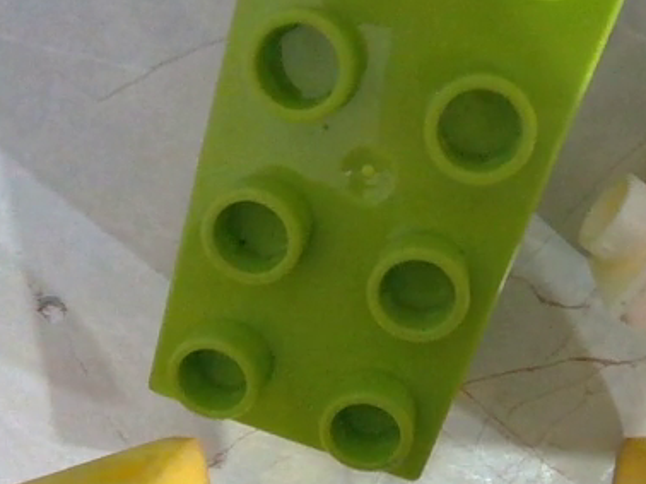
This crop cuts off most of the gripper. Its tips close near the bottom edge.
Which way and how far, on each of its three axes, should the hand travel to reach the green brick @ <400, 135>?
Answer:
Left by 0.0 in; up by 2.0 in; back by 0.2 in
